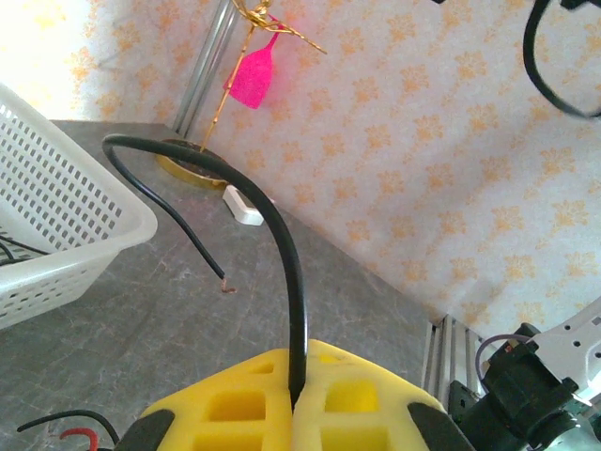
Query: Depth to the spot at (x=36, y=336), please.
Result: Approximately 301 millimetres.
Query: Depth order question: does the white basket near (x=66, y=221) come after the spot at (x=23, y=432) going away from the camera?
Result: Yes.
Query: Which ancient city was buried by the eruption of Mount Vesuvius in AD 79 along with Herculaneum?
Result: Pompeii was buried along with Herculaneum by that eruption.
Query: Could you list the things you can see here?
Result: I can see a white basket, black cables, a bit of red wire, a gold stand, a bright pink item, a small white object, yellow gripper fingers, patterned wallpaper and part of a robot arm.
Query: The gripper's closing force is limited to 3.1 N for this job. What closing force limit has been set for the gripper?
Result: 3.1 N
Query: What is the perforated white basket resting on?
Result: The white basket is resting on a grey surface.
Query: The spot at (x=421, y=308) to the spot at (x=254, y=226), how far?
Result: Approximately 354 millimetres.
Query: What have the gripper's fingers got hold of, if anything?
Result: The gripper is holding a black cable between its yellow fingers.
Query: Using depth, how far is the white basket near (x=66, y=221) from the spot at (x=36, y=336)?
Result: Approximately 114 millimetres.
